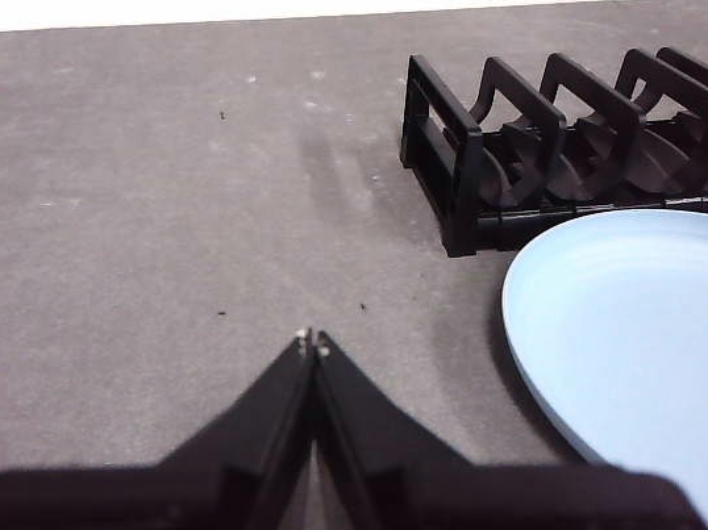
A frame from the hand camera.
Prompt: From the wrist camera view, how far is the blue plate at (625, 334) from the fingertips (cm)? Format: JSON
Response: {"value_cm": 22.0}

